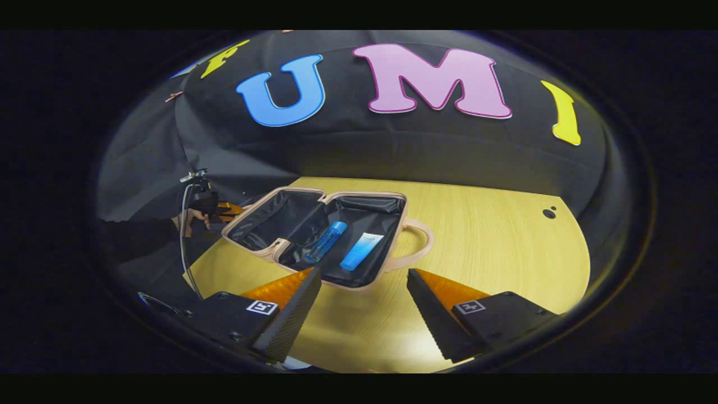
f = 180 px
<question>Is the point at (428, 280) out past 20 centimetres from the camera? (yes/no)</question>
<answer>No</answer>
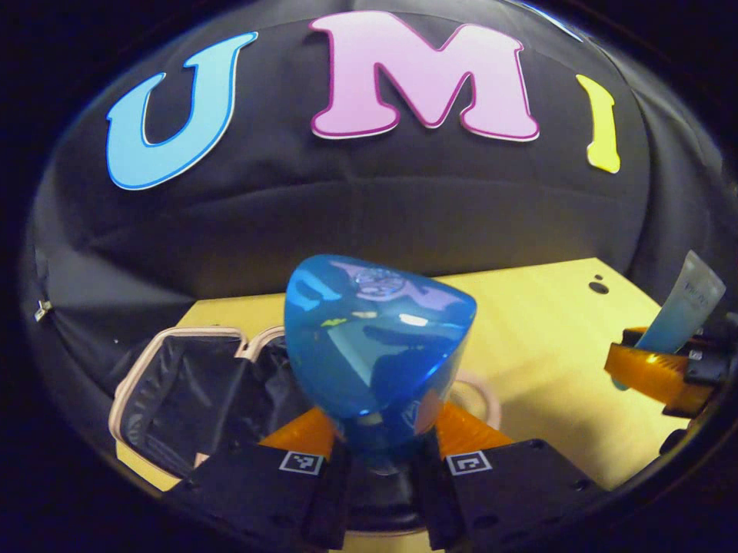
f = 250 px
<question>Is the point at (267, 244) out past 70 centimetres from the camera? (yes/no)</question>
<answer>No</answer>
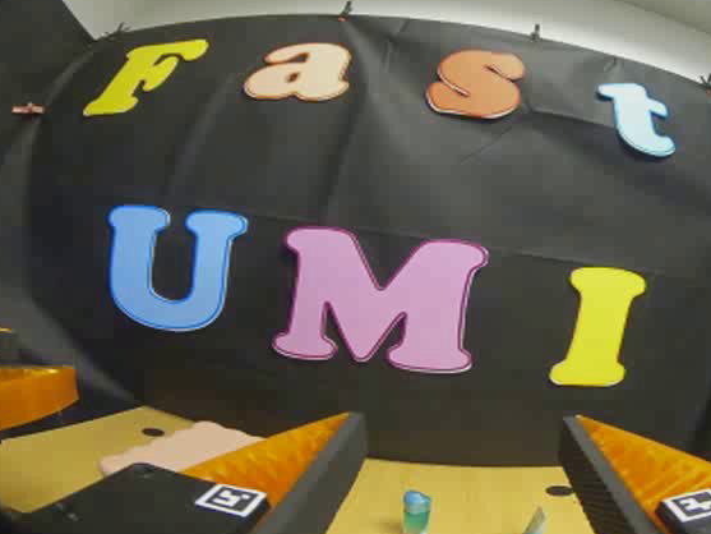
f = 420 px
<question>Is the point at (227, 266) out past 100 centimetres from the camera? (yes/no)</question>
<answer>No</answer>
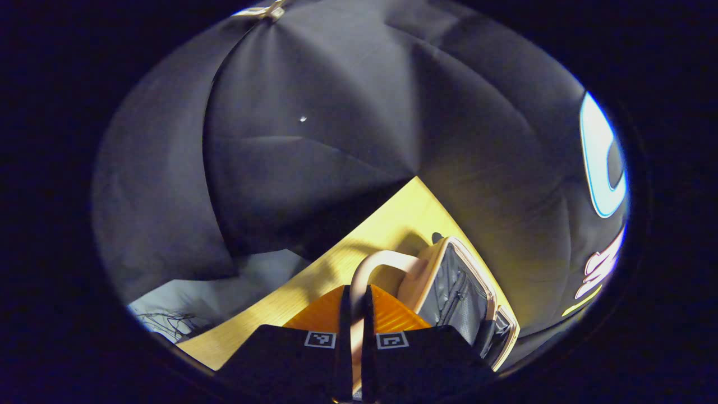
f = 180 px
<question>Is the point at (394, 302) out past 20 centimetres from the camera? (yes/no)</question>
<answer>No</answer>
